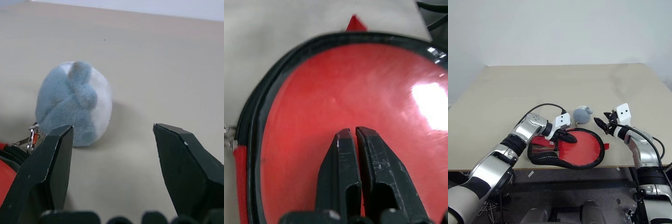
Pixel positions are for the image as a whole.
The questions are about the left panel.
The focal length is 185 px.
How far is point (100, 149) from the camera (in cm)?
18.0
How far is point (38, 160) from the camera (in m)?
0.07
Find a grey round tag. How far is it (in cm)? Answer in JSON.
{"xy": [74, 104], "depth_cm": 14.1}
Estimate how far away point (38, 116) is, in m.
0.16
